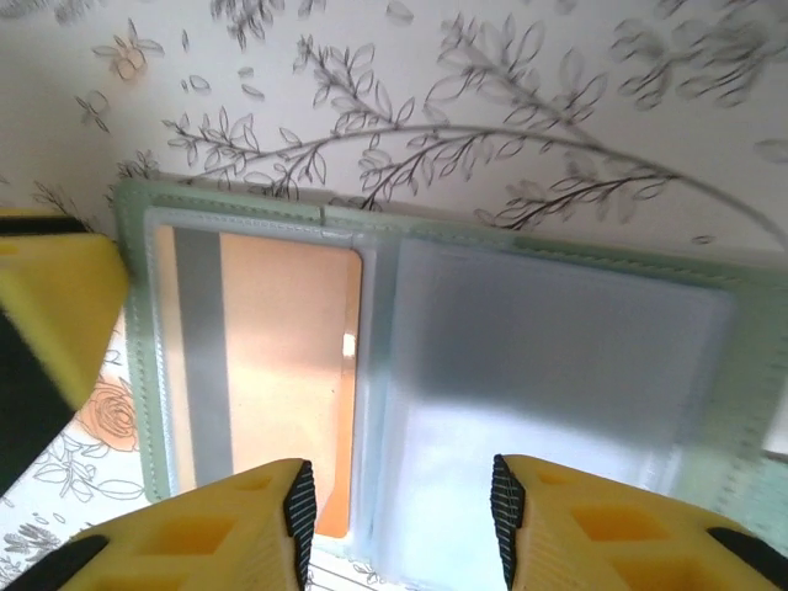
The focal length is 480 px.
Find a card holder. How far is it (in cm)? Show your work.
Pixel: (392, 350)
Opposite edges: (131, 364), (760, 448)
Size in pixels = √((760 − 131)² + (448 − 364)²) = 635 px
True size ≈ 16.8 cm
Distance from the camera = focal length × true size ÷ size in pixels = 480 × 16.8 ÷ 635 = 12.7 cm
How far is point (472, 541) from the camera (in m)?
0.135
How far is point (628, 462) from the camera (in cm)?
11.5
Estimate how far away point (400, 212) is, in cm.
11.0
